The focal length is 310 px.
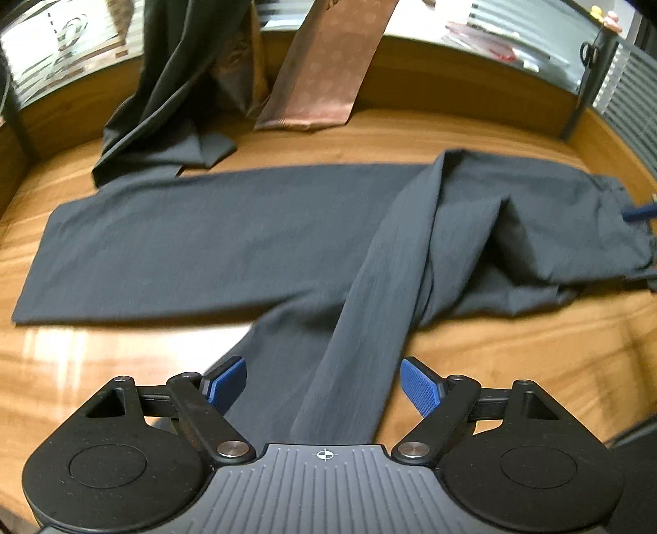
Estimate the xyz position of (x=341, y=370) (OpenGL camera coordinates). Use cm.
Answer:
(0.6, -6.4, -19.9)

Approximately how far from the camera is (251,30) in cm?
28.2

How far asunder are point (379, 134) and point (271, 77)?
17.8cm

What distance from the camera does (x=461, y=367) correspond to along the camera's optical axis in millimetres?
214

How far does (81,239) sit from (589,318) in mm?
579

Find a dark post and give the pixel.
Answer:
[587, 74]

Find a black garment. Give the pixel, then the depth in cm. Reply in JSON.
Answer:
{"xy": [172, 102], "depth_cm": 29.4}

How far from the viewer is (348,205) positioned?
286mm

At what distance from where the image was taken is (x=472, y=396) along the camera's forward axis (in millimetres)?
80

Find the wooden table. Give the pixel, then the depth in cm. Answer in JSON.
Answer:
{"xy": [513, 357], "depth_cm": 22.0}

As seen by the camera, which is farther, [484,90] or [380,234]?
[484,90]

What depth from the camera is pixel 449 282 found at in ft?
0.79

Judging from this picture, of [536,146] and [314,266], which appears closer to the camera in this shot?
[314,266]

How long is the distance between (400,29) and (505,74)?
20.6 cm

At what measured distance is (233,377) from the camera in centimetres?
10.4

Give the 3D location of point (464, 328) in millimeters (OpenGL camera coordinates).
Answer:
(109, -44, -233)

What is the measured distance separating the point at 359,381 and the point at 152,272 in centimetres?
20.3

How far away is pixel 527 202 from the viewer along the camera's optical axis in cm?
32.1

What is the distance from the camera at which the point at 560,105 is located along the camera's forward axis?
1.367 feet

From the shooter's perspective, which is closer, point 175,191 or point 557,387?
point 557,387
